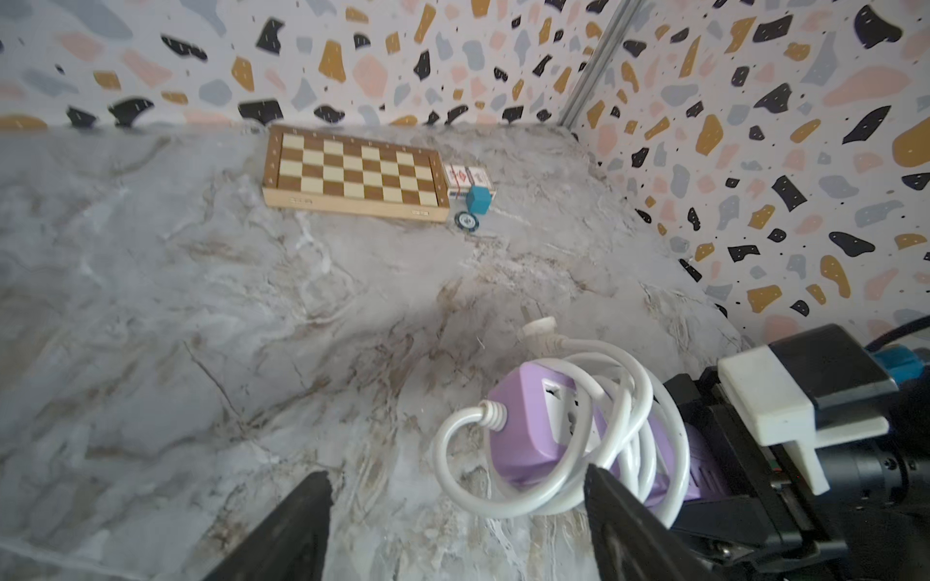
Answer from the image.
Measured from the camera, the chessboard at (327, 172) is 43.0 cm away.
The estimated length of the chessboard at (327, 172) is 23.6 cm.
